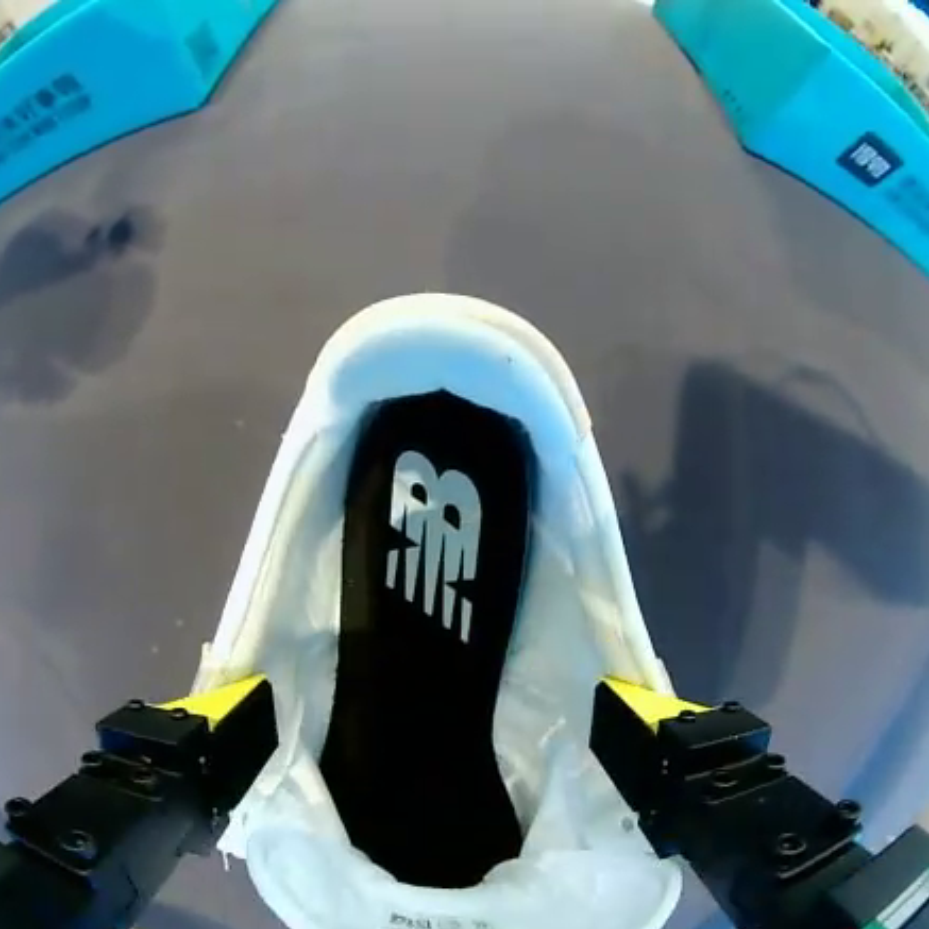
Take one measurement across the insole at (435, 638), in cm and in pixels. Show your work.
Real size ≈ 5.4 cm
Edges: (340, 636), (508, 641)
Apparent size = √((508 - 340)² + (641 - 636)²) = 168 px
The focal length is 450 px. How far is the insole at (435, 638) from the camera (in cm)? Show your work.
Distance from the camera = focal length · real size / apparent size = 450 · 5.4 / 168 = 14.5 cm
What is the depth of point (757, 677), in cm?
19.0
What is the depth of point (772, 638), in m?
0.19
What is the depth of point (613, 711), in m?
0.09
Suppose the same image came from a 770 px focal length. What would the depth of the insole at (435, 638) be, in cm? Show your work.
Distance from the camera = focal length · real size / apparent size = 770 · 5.4 / 168 = 24.8 cm
